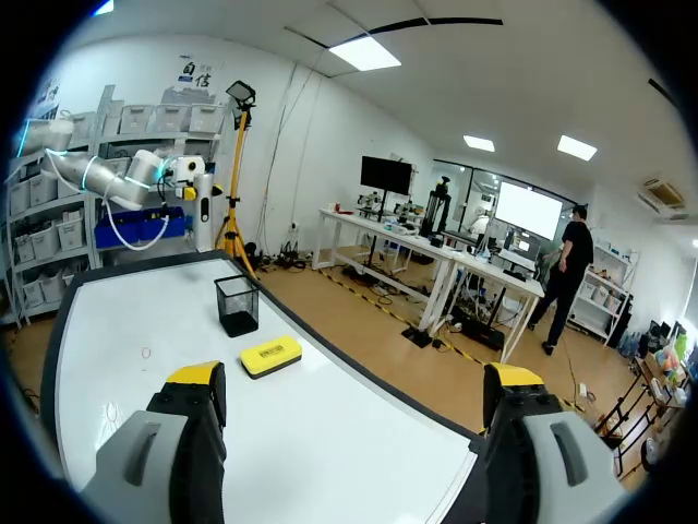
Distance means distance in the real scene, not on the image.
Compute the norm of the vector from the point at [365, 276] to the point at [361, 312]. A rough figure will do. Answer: 3 ft
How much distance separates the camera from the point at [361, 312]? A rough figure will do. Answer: 7 ft
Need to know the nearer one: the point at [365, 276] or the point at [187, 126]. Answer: the point at [187, 126]
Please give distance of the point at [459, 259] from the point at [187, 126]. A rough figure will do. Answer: 8 ft
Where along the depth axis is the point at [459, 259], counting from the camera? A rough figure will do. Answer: 5 ft
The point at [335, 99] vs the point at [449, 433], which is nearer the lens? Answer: the point at [449, 433]
